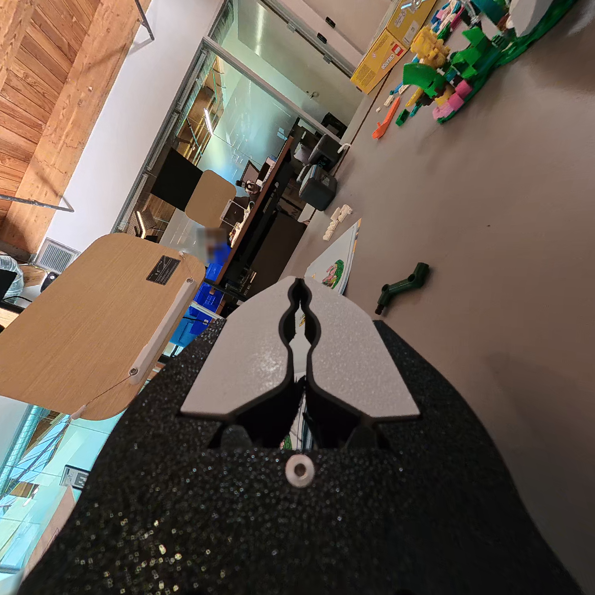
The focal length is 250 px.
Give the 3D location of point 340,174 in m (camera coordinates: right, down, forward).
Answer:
(0.090, -0.257, 0.521)

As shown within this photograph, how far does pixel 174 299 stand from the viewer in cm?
49.2

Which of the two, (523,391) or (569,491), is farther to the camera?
(523,391)

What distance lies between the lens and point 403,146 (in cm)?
29.9

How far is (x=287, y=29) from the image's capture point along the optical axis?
359.0 cm

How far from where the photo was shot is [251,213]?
1719 millimetres

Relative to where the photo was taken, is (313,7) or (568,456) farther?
(313,7)

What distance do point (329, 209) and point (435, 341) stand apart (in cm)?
38.8

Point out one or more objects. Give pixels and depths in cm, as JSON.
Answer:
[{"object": "bench", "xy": [482, 225], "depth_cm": 14.3}]

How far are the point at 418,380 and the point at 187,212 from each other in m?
1.821

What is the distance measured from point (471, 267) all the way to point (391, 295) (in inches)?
2.14

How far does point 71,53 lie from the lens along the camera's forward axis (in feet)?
9.419

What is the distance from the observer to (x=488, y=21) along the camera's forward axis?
0.248m

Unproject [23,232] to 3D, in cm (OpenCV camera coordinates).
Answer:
(-347.1, -82.3, 316.5)

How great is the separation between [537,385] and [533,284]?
0.142 feet

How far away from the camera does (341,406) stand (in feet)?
0.216

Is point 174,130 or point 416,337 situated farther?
point 174,130

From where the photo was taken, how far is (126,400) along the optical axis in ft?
1.267
